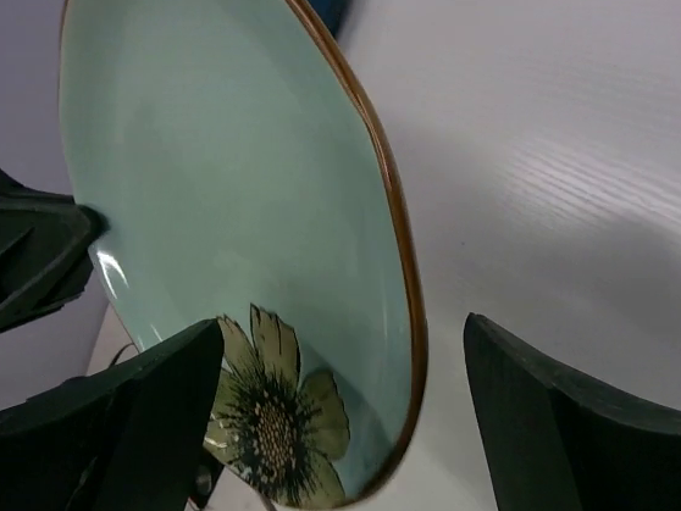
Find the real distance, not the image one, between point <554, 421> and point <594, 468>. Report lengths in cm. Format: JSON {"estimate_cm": 1.3}
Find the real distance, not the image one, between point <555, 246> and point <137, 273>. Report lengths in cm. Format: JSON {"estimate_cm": 21.9}
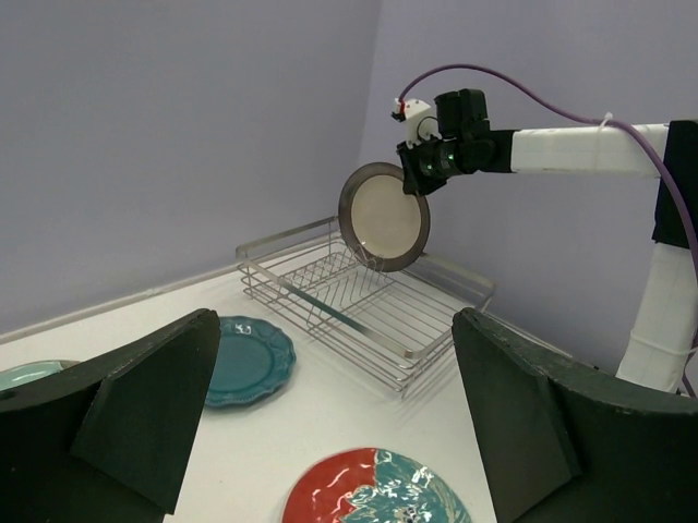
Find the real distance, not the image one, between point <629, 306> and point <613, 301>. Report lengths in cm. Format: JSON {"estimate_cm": 2.7}
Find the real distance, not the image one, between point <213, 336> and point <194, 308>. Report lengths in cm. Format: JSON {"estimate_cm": 67.5}
